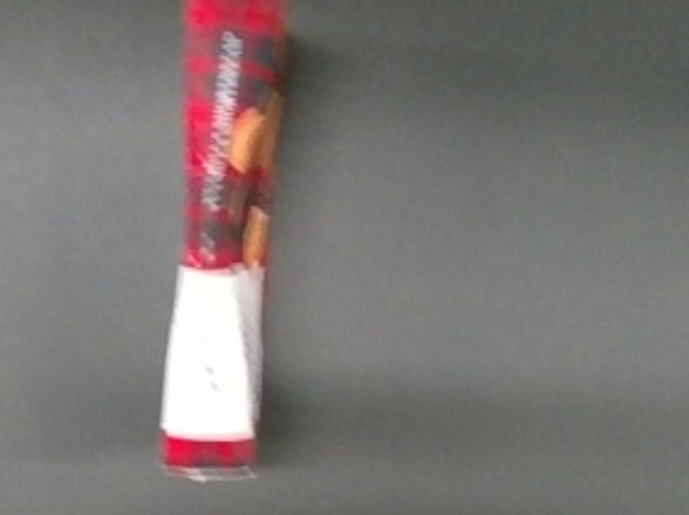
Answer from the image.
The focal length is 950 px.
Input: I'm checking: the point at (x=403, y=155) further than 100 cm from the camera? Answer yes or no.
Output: no
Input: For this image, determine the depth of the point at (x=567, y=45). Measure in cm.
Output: 52.6 cm
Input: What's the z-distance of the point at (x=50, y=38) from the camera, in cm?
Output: 49.6 cm
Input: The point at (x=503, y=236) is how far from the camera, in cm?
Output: 52.6 cm
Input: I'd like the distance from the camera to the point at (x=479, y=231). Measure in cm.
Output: 52.5 cm
